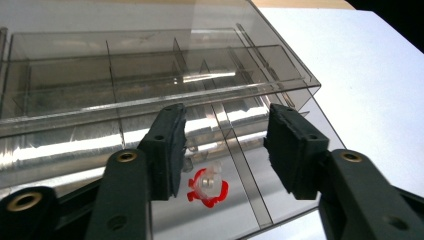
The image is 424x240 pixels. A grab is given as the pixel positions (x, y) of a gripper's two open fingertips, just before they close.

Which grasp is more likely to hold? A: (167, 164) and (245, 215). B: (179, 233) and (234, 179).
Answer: B

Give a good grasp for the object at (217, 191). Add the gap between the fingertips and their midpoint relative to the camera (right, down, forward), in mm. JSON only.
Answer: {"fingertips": [[178, 175], [229, 215]], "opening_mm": 48, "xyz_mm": [-7, 56, 162]}

